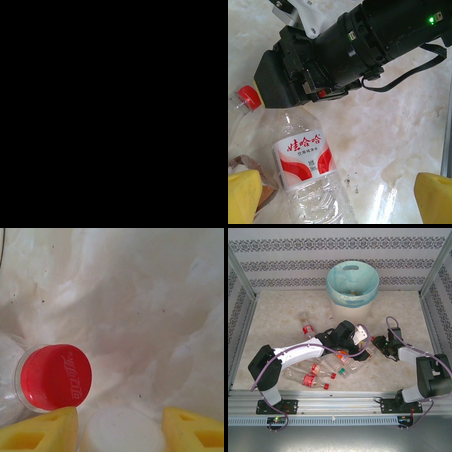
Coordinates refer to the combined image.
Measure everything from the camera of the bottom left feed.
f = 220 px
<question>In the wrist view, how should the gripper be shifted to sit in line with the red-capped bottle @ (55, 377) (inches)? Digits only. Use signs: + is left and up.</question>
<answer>1.1, 0.7</answer>
